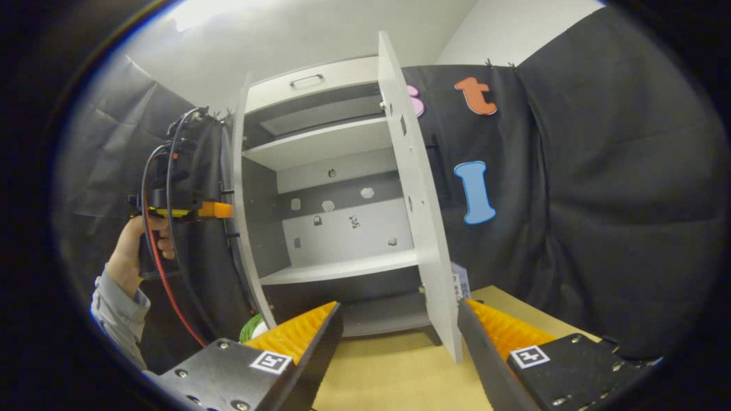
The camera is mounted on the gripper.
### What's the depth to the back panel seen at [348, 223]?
840 mm

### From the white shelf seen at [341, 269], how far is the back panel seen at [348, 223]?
266 mm

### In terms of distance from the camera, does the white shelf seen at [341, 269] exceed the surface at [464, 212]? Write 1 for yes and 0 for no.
0

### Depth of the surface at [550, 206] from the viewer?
754 mm

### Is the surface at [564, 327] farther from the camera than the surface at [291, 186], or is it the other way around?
The surface at [291, 186]

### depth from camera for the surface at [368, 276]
834 mm

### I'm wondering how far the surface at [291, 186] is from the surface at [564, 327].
1120 mm

